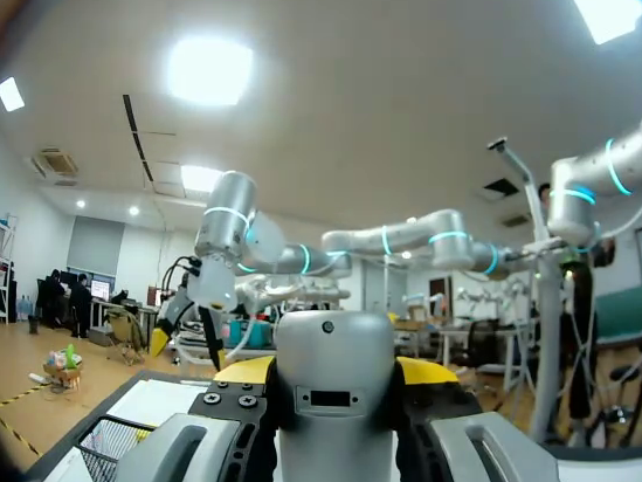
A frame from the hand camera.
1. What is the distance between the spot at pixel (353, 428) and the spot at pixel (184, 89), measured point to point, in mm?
roughly 2289 mm
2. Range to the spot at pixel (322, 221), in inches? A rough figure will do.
roughly 175 in
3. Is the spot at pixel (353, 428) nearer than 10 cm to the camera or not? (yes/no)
yes
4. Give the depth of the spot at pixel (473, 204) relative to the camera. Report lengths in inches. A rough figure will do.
roughly 129 in
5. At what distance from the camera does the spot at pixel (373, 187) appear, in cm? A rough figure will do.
roughly 324 cm
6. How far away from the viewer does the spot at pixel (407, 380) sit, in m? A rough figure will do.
roughly 0.07 m
